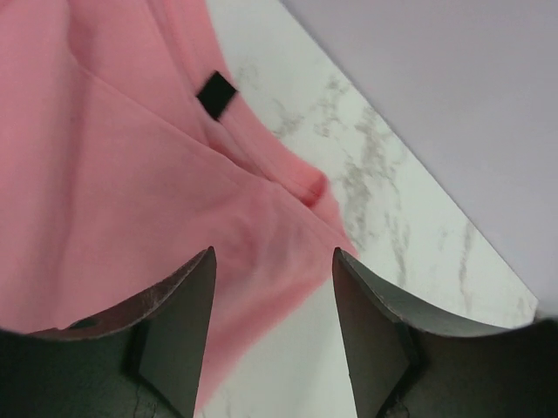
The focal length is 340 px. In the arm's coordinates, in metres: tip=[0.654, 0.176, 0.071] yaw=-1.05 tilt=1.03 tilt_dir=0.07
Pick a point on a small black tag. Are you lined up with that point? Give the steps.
Small black tag: at (218, 91)
Spot straight below the gripper: (226, 249)
Gap right in the picture ≈ -0.009 m
Gap up in the picture ≈ 0.081 m
Picture right, in the arm's axes = (cos(yaw), sin(yaw)) = (cos(-1.05), sin(-1.05)) = (0.498, -0.867)
Picture up, in the arm's axes = (-sin(yaw), cos(yaw)) = (0.867, 0.498)
Move = gap right * picture right + gap up * picture up = -0.009 * (0.498, -0.867) + 0.081 * (0.867, 0.498) = (0.066, 0.048) m
New position = tip + move = (0.654, 0.176) + (0.066, 0.048) = (0.720, 0.224) m
Distance to move = sqrt(0.066^2 + 0.048^2) = 0.082 m
Lined up (within 0.02 m)? 0.082 >= 0.02, so no
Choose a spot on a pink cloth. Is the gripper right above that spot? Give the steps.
Pink cloth: at (123, 180)
Spot straight below the gripper: (226, 249)
Gap right in the picture ≈ -0.053 m
Gap up in the picture ≈ 0.034 m
Picture right, in the arm's axes = (cos(yaw), sin(yaw)) = (cos(-1.05), sin(-1.05)) = (0.498, -0.867)
Picture up, in the arm's axes = (-sin(yaw), cos(yaw)) = (0.867, 0.498)
Move = gap right * picture right + gap up * picture up = -0.053 * (0.498, -0.867) + 0.034 * (0.867, 0.498) = (0.003, 0.063) m
New position = tip + move = (0.654, 0.176) + (0.003, 0.063) = (0.657, 0.239) m
Distance to move = sqrt(0.003^2 + 0.063^2) = 0.063 m
Lined up (within 0.02 m)? 0.063 >= 0.02, so no
